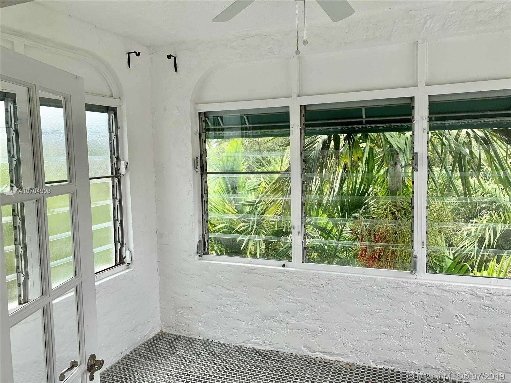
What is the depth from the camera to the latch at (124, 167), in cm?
340.2
